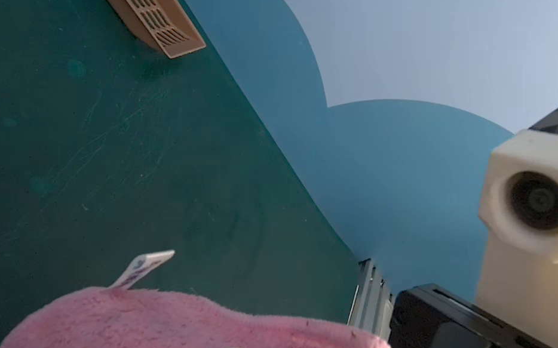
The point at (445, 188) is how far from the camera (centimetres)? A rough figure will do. 58 centimetres
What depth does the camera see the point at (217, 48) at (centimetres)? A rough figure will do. 62 centimetres
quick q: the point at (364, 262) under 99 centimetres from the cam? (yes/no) Yes
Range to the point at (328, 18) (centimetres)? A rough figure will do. 55 centimetres
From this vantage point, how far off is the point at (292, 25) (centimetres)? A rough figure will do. 57 centimetres
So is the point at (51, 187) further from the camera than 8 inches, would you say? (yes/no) Yes
